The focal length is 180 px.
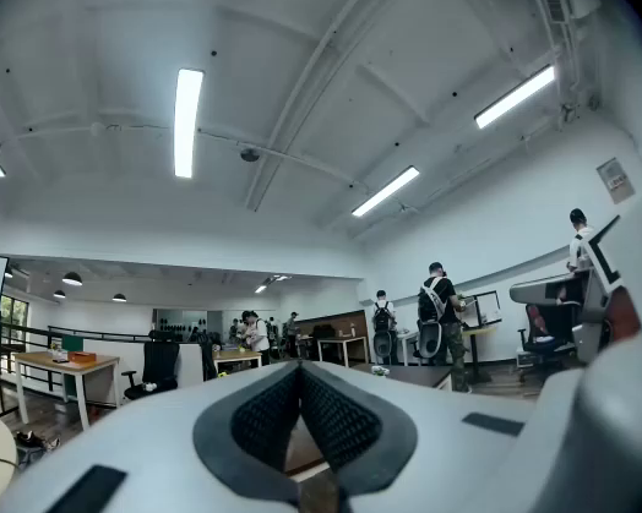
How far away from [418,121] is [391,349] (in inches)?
142.23

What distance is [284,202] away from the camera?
11.564 feet

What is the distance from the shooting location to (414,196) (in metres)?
3.466

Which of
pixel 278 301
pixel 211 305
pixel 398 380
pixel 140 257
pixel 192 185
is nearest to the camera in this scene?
pixel 398 380

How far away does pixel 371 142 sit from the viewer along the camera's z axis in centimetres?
246.7

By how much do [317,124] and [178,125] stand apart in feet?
5.217

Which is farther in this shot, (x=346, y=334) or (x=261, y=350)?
(x=346, y=334)

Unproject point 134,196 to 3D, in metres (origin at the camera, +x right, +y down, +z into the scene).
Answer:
(-3.108, -1.108, 2.161)

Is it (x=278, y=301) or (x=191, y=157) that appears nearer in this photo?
(x=191, y=157)

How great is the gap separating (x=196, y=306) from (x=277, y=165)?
469.9 centimetres

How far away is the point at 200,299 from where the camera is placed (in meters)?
4.780

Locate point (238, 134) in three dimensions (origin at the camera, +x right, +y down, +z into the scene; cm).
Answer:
(-104.7, -165.8, 208.0)

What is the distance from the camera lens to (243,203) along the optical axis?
3.327 m

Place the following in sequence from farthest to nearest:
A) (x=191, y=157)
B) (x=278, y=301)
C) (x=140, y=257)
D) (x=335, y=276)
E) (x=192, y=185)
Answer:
(x=278, y=301) → (x=335, y=276) → (x=192, y=185) → (x=140, y=257) → (x=191, y=157)

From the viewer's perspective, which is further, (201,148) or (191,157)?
(201,148)

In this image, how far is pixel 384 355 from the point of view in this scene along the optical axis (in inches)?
117.47

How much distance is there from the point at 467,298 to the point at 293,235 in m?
3.229

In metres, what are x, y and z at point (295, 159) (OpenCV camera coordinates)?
(-0.274, -1.146, 2.046)

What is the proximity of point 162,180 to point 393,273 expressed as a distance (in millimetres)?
4867

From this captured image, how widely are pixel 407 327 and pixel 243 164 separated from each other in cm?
434.4

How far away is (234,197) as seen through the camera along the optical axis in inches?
124.43

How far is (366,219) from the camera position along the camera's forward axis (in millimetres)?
4190

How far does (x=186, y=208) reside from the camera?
266.8 cm
